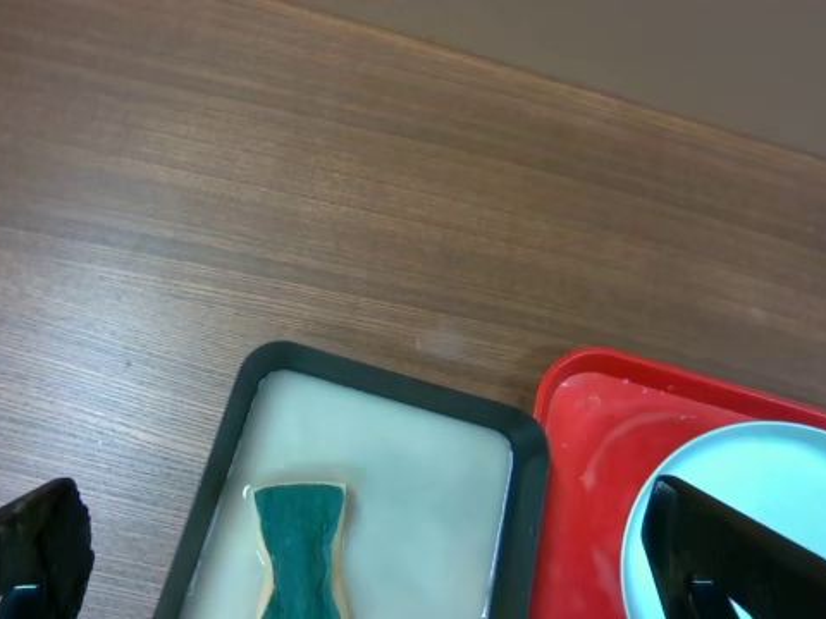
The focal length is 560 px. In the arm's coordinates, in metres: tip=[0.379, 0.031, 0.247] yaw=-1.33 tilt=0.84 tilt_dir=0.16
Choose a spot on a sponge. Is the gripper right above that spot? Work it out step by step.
Sponge: at (300, 508)
Going straight down, the gripper lands at: (322, 523)
Error right in the picture ≈ -0.012 m
Error up in the picture ≈ 0.008 m
Picture right, in the arm's axes = (cos(yaw), sin(yaw)) = (cos(-1.33), sin(-1.33)) = (0.238, -0.971)
Picture up, in the arm's axes = (-sin(yaw), cos(yaw)) = (0.971, 0.238)
Move = error right × picture right + error up × picture up = -0.012 × (0.238, -0.971) + 0.008 × (0.971, 0.238) = (0.005, 0.014) m
Target = tip + move = (0.379, 0.031) + (0.005, 0.014) = (0.384, 0.045) m
Length of the move = √(0.005² + 0.014²) = 0.015 m
Lined up (within 0.02 m)? 0.015 < 0.02, so yes
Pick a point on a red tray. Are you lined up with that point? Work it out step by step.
Red tray: at (625, 406)
Going straight down, the gripper lands at: (322, 523)
Error right in the picture ≈ 0.203 m
Error up in the picture ≈ 0.078 m
Picture right, in the arm's axes = (cos(yaw), sin(yaw)) = (cos(-1.33), sin(-1.33)) = (0.238, -0.971)
Picture up, in the arm's axes = (-sin(yaw), cos(yaw)) = (0.971, 0.238)
Move = error right × picture right + error up × picture up = 0.203 × (0.238, -0.971) + 0.078 × (0.971, 0.238) = (0.124, -0.179) m
Target = tip + move = (0.379, 0.031) + (0.124, -0.179) = (0.503, -0.148) m
Length of the move = √(0.124² + (-0.179)²) = 0.218 m
Lined up (within 0.02 m)? 0.218 ≥ 0.02, so no
